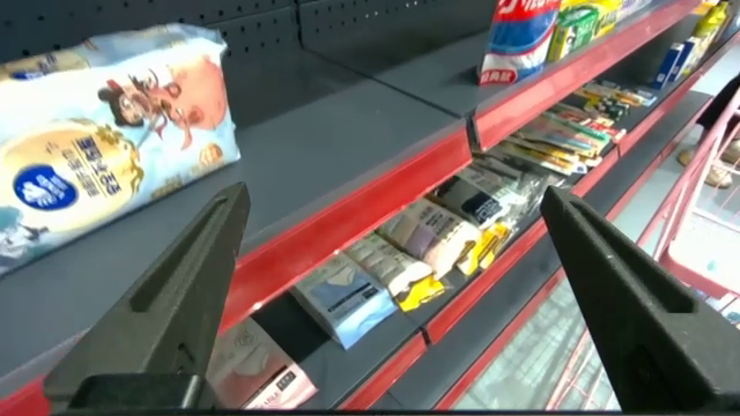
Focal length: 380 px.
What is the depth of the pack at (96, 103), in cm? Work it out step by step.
Actual size ≈ 12.0 cm
Edge pixels: (79, 44), (129, 211)
Size in pixels = √((129 − 79)² + (211 − 44)²) = 174 px
Depth = focal length × actual size / size in pixels = 380 × 12.0 / 174 = 26.2 cm
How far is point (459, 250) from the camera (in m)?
0.749
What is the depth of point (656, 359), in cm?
7.8
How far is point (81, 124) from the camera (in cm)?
24.1
